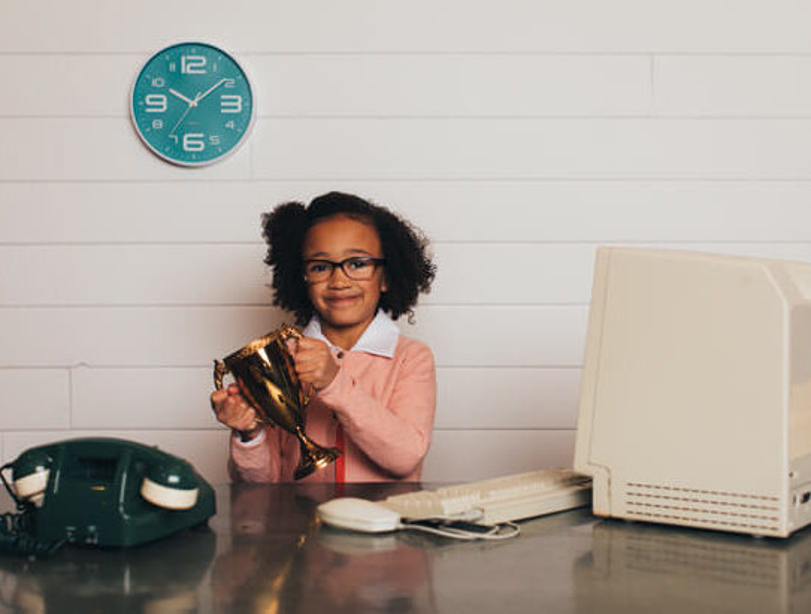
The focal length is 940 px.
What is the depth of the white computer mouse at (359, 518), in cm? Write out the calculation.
Endpoints: (316, 509), (401, 522)
Actual size ≈ 10.0 cm
Size in pixels = sqrt((401 - 316)^2 + (522 - 509)^2) = 86 px
Distance from the camera = focal length * actual size / size in pixels = 940 * 10.0 / 86 = 109.3 cm
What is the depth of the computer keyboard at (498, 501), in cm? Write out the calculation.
Endpoints: (401, 517), (591, 485)
Actual size ≈ 23.6 cm
Size in pixels = sqrt((591 - 401)^2 + (517 - 485)^2) = 193 px
Distance from the camera = focal length * actual size / size in pixels = 940 * 23.6 / 193 = 114.9 cm
